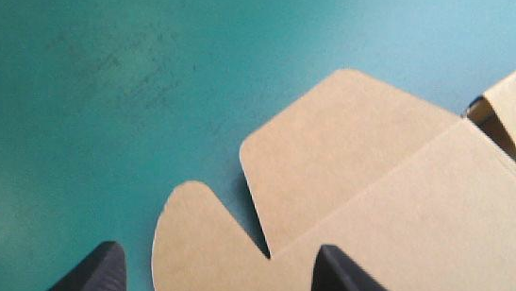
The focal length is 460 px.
The notch seen at (x=266, y=249) lies at roughly 40.5 centimetres from the camera.
Compared with the fingertips, the notch seen at (x=266, y=249) sits off to the side by 4.4 centimetres right.
